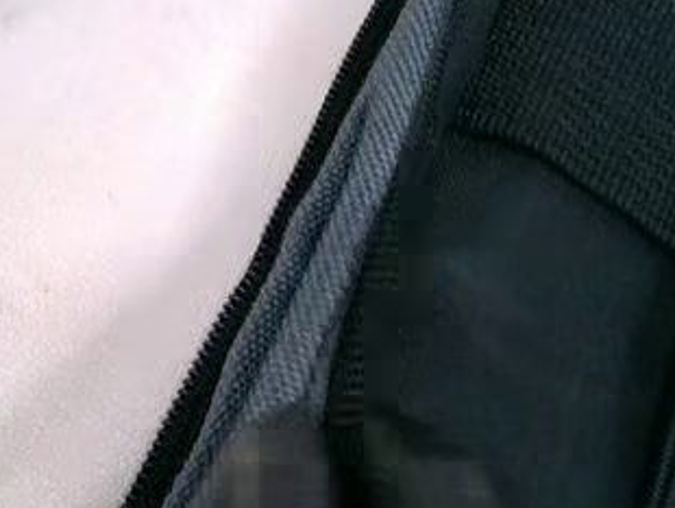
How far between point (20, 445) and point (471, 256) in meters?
0.067

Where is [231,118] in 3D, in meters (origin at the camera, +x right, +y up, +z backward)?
(-0.017, 0.022, -0.142)

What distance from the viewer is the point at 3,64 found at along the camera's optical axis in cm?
13.5

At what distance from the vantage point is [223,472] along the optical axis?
74mm

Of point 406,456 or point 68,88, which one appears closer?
point 406,456

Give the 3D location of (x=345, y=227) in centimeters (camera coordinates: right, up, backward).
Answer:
(0.1, 0.3, -10.3)

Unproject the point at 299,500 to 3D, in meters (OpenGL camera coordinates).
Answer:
(-0.003, -0.021, -0.071)

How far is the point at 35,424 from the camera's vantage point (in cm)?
11.1

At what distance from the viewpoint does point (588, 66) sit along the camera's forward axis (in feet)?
0.465

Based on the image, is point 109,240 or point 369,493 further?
point 109,240

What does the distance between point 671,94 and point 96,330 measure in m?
0.097

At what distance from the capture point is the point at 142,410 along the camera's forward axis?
0.115 m

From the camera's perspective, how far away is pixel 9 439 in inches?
4.28

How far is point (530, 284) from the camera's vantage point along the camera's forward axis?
0.123m

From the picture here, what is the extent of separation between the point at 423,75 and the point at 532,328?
0.037 metres

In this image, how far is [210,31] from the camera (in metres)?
0.150

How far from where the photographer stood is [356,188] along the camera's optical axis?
0.106 meters

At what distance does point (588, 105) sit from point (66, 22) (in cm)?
8.4
